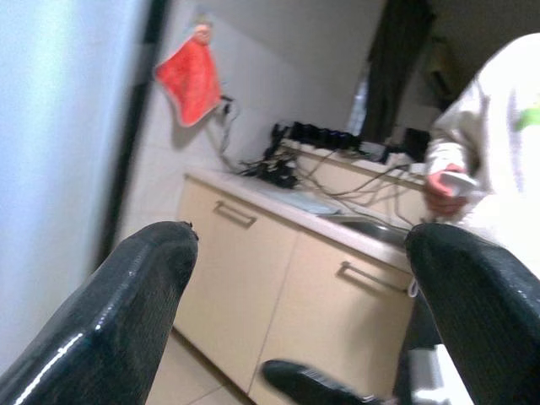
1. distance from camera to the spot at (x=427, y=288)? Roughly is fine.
4 in
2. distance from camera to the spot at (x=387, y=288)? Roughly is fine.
35 in
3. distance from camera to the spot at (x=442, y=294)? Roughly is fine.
3 in
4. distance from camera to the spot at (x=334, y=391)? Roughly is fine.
8 in
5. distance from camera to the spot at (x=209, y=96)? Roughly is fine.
46 in
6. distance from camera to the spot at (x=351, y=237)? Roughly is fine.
37 in
